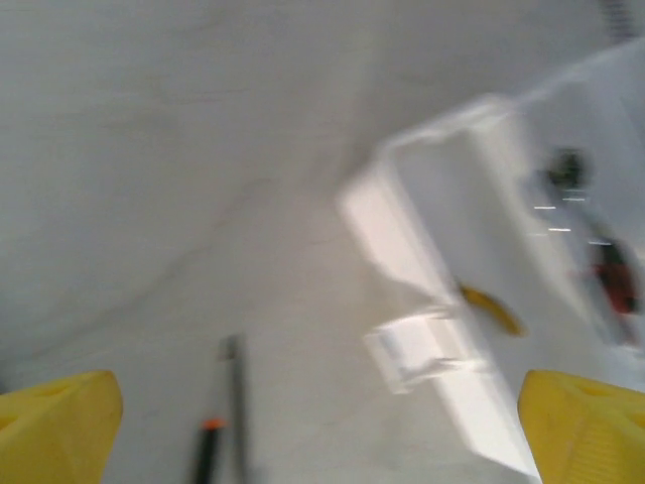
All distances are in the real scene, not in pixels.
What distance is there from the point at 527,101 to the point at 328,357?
245 mm

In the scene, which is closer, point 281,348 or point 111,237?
point 111,237

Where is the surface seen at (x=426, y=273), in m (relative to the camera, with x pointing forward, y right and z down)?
(0.256, 0.071, 0.020)

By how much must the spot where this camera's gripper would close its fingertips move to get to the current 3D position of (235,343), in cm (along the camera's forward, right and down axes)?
(16.7, -5.4, 3.0)

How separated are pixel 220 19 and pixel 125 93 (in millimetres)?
97

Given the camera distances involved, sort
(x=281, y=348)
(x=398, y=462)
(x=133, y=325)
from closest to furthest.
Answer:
(x=133, y=325) < (x=281, y=348) < (x=398, y=462)

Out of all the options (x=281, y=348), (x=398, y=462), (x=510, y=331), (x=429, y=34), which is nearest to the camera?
(x=281, y=348)

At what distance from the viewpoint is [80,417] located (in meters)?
0.078

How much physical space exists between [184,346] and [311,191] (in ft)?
0.469

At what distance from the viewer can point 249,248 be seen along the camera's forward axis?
27.5 centimetres

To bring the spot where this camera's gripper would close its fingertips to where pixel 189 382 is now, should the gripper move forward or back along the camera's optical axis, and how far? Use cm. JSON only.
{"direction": "forward", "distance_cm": 15.0}

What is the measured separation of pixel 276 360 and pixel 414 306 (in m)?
0.107

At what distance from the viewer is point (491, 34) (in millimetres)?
437

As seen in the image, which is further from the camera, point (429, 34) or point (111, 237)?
point (429, 34)

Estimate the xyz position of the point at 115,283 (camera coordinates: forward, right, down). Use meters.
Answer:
(0.236, -0.121, 0.024)

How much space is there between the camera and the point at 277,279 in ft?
0.919

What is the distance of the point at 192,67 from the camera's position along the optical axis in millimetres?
282

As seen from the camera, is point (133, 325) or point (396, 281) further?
point (396, 281)

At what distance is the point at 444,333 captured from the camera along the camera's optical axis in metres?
0.262

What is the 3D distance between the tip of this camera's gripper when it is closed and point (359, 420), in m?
0.218

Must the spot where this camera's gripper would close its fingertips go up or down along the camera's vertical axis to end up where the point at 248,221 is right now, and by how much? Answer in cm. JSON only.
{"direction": "up", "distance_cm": 5.1}

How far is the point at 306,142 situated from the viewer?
310 mm

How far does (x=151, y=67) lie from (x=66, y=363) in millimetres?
197

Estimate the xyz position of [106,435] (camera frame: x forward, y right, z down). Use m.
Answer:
(0.088, -0.047, 0.043)

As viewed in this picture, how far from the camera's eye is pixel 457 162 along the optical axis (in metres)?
0.375

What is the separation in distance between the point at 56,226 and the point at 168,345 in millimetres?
95

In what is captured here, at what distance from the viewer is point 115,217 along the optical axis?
0.242 m
